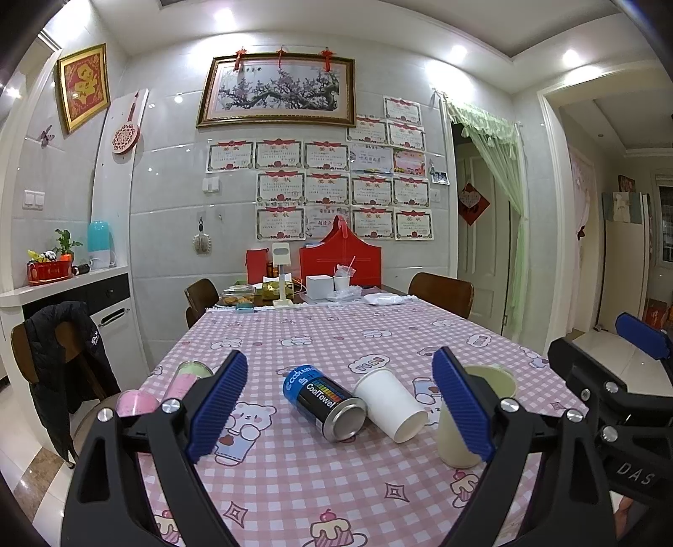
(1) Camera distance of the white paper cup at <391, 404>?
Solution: About 278 mm
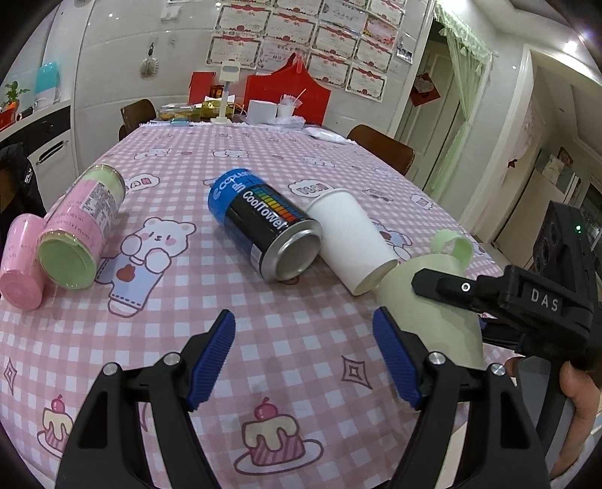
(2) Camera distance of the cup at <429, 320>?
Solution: About 124 mm
